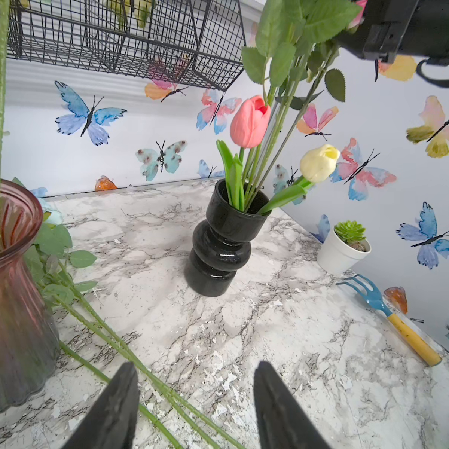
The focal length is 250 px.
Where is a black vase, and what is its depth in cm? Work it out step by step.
Location: (224, 234)
Opposite edges: (196, 226), (250, 252)
Apparent size = sqrt((250 - 196)^2 + (252 - 226)^2) = 60 px
Real size ≈ 9.8 cm
Depth = focal length * real size / apparent size = 250 * 9.8 / 60 = 40.8 cm
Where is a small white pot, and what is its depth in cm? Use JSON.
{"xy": [339, 256], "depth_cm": 58.0}
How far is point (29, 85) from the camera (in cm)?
42.1
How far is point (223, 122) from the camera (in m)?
0.722
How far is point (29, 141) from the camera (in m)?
0.468
